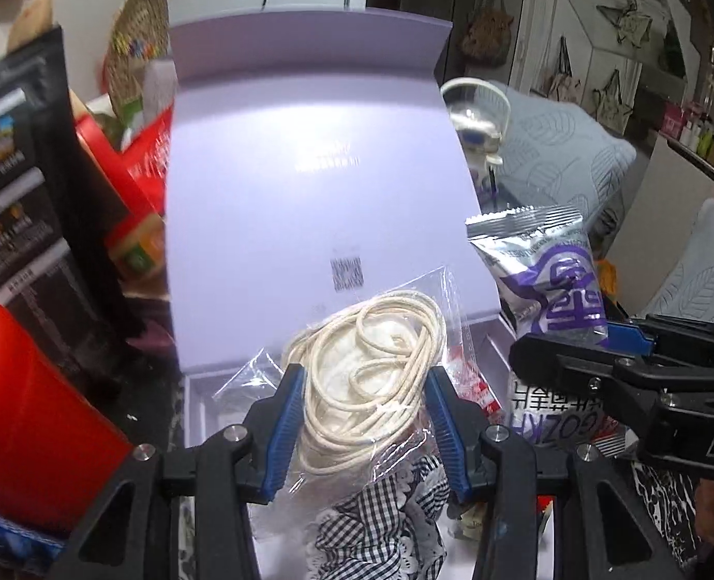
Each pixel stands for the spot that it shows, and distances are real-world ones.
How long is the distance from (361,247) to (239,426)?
0.465ft

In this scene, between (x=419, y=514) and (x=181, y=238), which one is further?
(x=181, y=238)

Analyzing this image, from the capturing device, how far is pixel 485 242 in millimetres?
129

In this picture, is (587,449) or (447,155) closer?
(587,449)

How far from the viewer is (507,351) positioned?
0.696 ft

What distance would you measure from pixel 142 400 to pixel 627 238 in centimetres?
191.3

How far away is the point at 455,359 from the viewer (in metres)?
0.127

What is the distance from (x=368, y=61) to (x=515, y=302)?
8.92 inches

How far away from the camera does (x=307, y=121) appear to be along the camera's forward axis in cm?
20.2

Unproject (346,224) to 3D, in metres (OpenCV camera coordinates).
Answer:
(-0.006, -0.041, 0.198)

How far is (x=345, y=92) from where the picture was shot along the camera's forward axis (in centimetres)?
21.2

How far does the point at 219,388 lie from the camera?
0.582 ft

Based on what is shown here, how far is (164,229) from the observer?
17.7cm

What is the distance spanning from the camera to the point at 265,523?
5.10 inches

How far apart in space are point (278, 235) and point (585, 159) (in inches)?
20.06

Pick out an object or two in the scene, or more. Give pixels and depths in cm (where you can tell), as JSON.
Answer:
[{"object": "black pouch", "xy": [8, 178]}, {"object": "open lavender box", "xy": [199, 396], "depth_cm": 17.3}, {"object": "box lid", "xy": [313, 158], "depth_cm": 19.9}, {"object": "red canister", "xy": [18, 421]}]

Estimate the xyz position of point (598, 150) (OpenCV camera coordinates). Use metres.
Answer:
(0.390, -0.226, 0.366)

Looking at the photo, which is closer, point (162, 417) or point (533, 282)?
point (533, 282)
